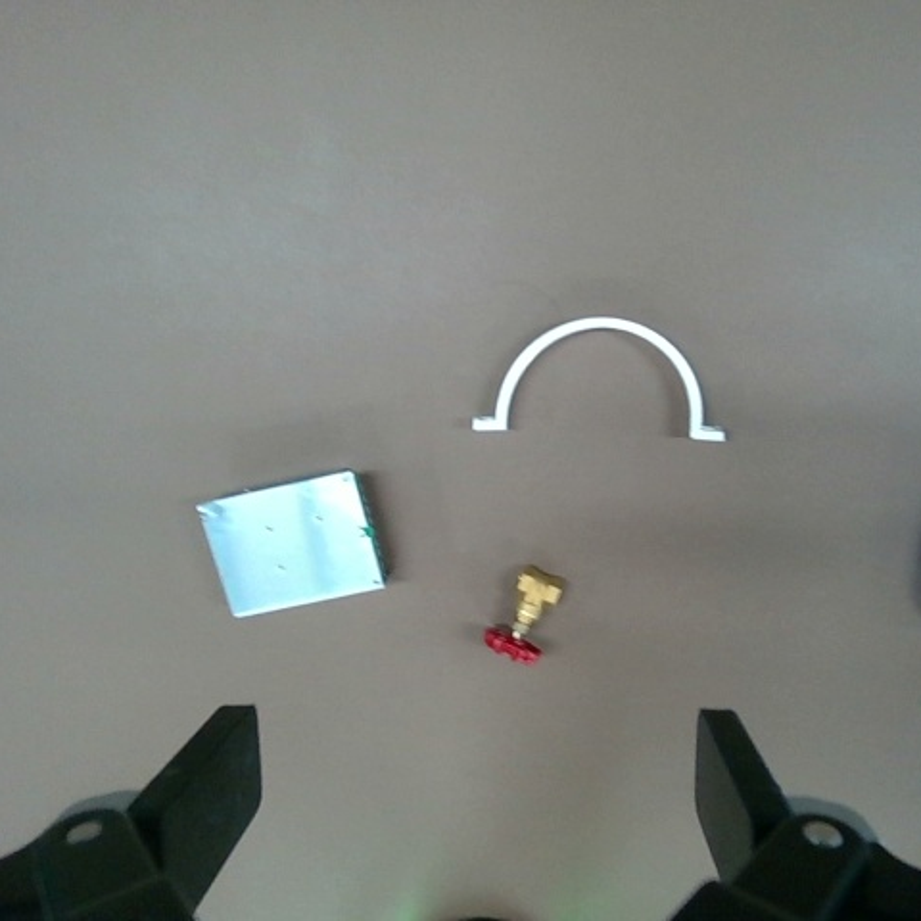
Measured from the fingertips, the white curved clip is 43 centimeters away.
